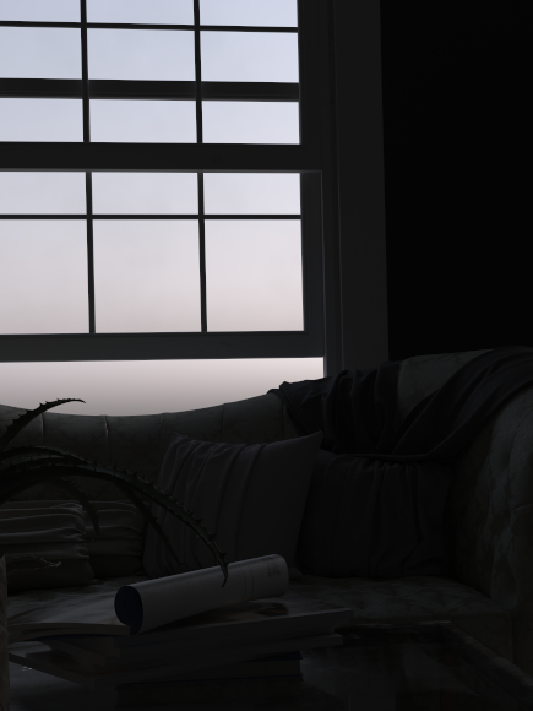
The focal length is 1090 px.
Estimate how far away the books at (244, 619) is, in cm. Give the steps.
Endpoints: (109, 629), (352, 614)
Physical size ≈ 31.5 cm
Size in pixels = √((352 - 109)² + (629 - 614)²) = 243 px
Distance from the camera = focal length × physical size / size in pixels = 1090 × 31.5 / 243 = 141.3 cm
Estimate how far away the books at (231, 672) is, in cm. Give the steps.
Endpoints: (129, 682), (302, 676)
Physical size ≈ 22.6 cm
Size in pixels = √((302 - 129)² + (682 - 676)²) = 173 px
Distance from the camera = focal length × physical size / size in pixels = 1090 × 22.6 / 173 = 142.4 cm
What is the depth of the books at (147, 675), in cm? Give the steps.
Endpoints: (15, 664), (299, 662)
Physical size ≈ 36.7 cm
Size in pixels = √((299 - 15)² + (664 - 662)²) = 284 px
Distance from the camera = focal length × physical size / size in pixels = 1090 × 36.7 / 284 = 140.9 cm
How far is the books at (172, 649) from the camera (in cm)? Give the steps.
Endpoints: (54, 656), (337, 636)
Physical size ≈ 37.0 cm
Size in pixels = √((337 - 54)² + (656 - 636)²) = 284 px
Distance from the camera = focal length × physical size / size in pixels = 1090 × 37.0 / 284 = 142.0 cm
